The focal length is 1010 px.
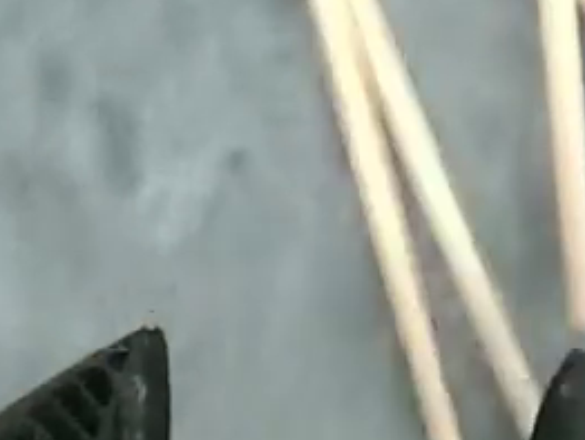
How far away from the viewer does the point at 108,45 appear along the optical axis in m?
0.18

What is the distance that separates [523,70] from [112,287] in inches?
3.52

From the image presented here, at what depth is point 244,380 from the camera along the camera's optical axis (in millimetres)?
201

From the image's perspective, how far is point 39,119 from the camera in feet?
0.58

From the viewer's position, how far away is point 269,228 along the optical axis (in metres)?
0.19

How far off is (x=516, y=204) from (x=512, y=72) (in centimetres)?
2.8

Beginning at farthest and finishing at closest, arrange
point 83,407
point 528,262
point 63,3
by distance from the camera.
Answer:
point 528,262 > point 63,3 > point 83,407

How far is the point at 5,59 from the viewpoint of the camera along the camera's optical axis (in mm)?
173

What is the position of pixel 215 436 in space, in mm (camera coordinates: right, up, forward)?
(-16, -44, 203)

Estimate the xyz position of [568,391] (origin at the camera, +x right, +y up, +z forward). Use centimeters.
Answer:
(3.2, -2.0, 12.0)

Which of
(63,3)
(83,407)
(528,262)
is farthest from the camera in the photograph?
(528,262)

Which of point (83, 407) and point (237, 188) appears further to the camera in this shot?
point (237, 188)

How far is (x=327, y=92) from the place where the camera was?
191mm

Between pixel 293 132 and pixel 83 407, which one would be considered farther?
pixel 293 132

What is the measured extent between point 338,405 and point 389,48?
0.240 feet

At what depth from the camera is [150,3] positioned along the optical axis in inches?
6.97

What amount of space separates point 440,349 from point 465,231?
0.088 ft

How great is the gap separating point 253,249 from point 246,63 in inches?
1.40

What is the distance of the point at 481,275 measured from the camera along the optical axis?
0.21 m

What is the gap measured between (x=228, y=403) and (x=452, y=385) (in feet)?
0.16

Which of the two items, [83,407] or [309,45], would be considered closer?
[83,407]

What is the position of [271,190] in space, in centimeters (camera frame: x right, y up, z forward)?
(-0.4, 0.6, 19.3)

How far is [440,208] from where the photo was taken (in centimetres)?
20.0
